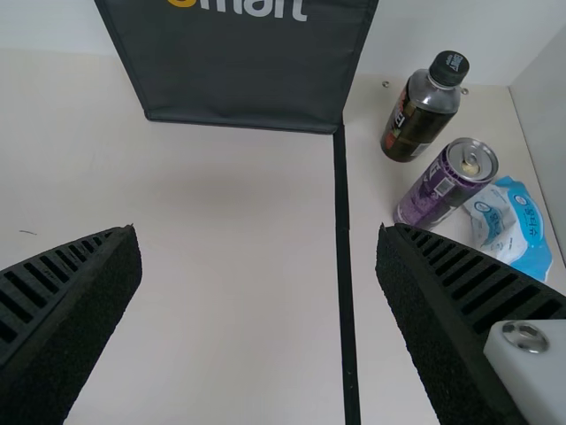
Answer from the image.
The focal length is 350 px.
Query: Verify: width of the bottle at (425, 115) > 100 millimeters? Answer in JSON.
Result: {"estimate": false}
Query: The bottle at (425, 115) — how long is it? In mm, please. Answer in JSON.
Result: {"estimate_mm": 164}
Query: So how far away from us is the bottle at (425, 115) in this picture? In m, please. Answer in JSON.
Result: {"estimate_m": 0.434}
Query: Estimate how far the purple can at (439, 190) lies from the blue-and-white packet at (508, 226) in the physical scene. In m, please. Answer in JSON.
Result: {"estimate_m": 0.128}
